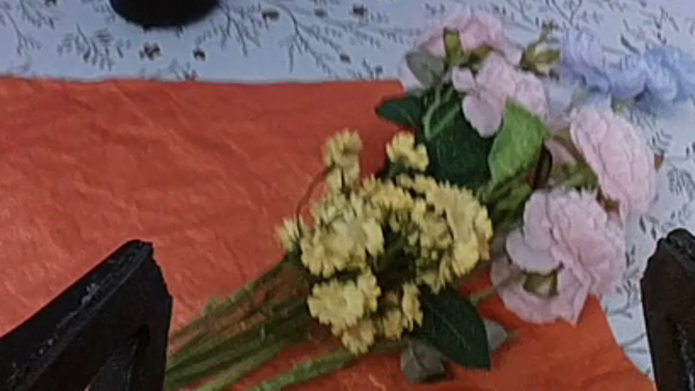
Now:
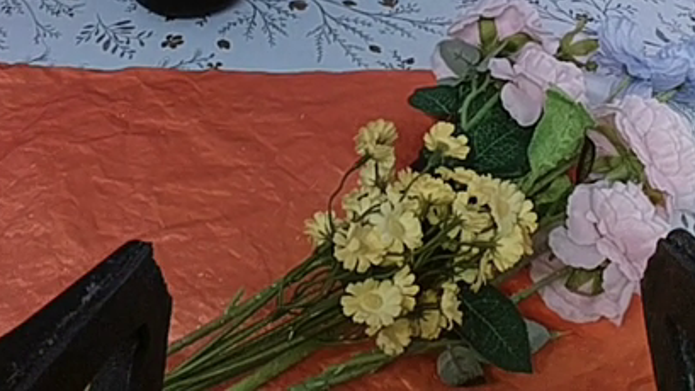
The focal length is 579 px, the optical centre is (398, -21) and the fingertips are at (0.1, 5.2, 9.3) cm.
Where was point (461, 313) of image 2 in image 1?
[421, 314]
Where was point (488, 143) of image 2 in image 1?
[451, 152]
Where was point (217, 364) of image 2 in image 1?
[196, 362]
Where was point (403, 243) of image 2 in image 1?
[365, 249]
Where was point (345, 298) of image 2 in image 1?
[312, 300]
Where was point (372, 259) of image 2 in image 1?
[337, 264]
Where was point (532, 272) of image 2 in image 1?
[492, 275]
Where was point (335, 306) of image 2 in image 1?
[303, 308]
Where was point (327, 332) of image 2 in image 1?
[297, 331]
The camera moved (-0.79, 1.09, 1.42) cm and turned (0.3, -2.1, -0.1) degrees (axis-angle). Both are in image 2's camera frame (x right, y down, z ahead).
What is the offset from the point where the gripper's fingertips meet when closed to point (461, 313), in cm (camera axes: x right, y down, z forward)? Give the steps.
Same point in image 1: (421, 314)
Lens distortion: too large to triangulate
Depth ≈ 22.1 cm
Right of the camera ≈ 2.7 cm
Down from the camera ≈ 14.4 cm
Offset = (right, down, depth) − fingertips = (2.7, 14.4, 22.1) − (0.1, 5.2, 9.3) = (2.6, 9.2, 12.8) cm
Between the fingers? no
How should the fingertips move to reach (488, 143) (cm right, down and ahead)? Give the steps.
Same point in image 1: (451, 152)
Lens distortion: too large to triangulate
Depth ≈ 30.4 cm
Right of the camera ≈ 4.9 cm
Down from the camera ≈ 8.9 cm
Offset = (right, down, depth) − fingertips = (4.9, 8.9, 30.4) − (0.1, 5.2, 9.3) = (4.8, 3.7, 21.1) cm
Between the fingers? no
